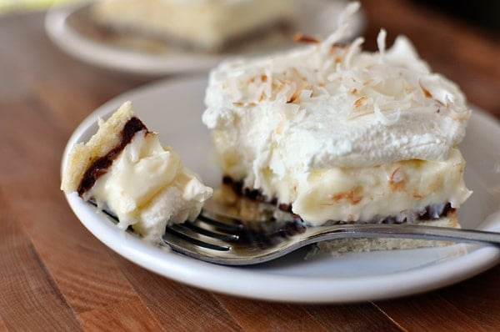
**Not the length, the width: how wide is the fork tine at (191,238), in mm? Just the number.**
3

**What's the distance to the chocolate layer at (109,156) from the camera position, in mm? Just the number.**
297

